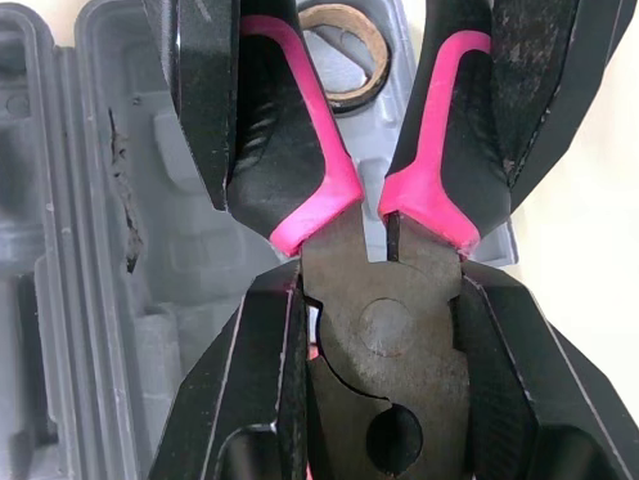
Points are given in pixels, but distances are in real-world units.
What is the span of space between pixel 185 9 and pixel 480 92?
50 mm

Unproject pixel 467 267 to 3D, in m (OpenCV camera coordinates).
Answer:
(0.024, 0.004, 0.084)

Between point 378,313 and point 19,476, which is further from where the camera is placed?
point 19,476

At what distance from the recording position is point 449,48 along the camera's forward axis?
0.286 ft

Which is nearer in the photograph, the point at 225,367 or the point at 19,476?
the point at 225,367

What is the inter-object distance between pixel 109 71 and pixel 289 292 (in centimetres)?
13.6

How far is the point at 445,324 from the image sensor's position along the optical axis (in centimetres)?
7.8

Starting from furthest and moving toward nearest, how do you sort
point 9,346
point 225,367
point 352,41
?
1. point 352,41
2. point 9,346
3. point 225,367

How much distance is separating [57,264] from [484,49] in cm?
13.9

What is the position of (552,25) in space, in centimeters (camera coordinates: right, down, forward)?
(3.5, -3.2, 7.5)

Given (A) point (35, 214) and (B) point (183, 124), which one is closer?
(B) point (183, 124)

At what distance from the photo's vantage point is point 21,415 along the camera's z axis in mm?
156

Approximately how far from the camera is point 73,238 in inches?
6.34

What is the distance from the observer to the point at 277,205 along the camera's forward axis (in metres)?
0.08

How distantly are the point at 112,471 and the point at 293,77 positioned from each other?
0.13 metres

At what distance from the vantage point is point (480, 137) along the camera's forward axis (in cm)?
8.4

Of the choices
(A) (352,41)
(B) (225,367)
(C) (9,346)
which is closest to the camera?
(B) (225,367)

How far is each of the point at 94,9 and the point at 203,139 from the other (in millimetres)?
125

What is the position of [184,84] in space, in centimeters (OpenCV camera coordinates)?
(-1.9, -2.1, 6.9)

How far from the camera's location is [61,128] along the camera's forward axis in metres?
0.17

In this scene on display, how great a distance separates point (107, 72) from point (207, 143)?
0.12 metres

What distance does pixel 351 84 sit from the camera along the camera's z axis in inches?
7.24

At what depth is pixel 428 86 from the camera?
86 millimetres
